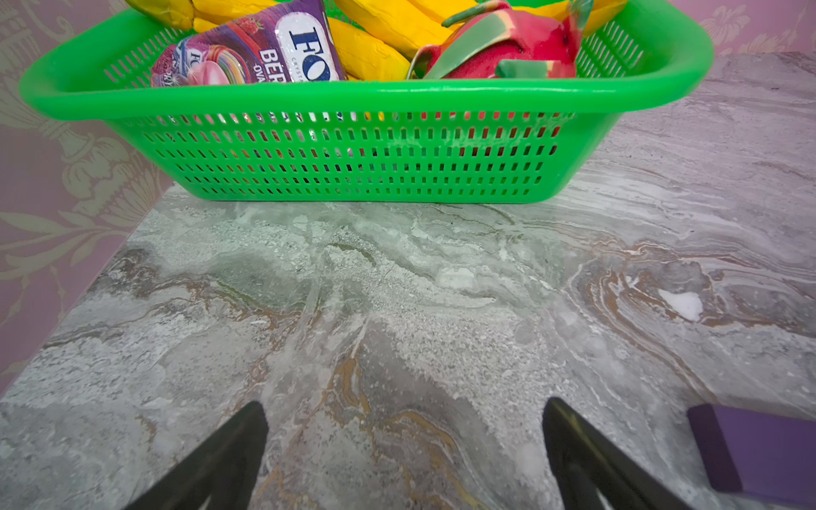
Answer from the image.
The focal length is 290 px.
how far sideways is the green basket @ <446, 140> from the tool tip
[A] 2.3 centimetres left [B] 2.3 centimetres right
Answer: [B] 2.3 centimetres right
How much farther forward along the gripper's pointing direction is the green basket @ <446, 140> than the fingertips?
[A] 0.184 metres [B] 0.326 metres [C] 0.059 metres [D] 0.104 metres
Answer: [D] 0.104 metres
